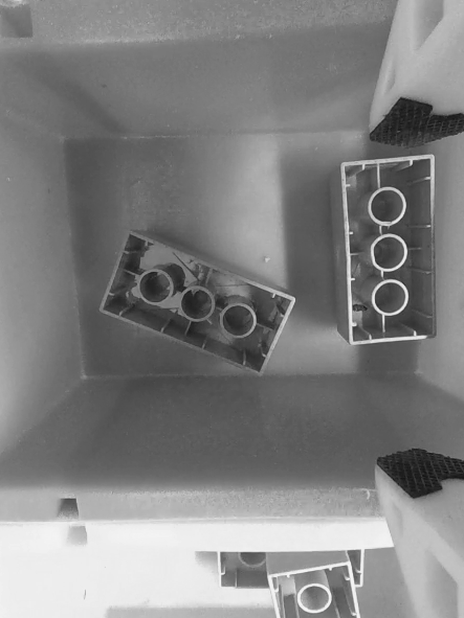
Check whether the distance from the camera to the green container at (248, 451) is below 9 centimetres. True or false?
false
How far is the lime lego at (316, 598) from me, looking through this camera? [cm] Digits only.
16
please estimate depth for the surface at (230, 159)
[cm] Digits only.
16
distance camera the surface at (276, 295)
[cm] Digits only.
15
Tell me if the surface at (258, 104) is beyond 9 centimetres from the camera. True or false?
true
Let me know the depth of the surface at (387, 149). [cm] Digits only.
15
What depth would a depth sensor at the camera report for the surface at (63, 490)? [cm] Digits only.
10
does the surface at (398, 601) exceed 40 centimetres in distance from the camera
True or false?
false
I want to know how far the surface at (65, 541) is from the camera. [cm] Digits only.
11
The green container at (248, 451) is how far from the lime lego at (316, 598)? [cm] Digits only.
9
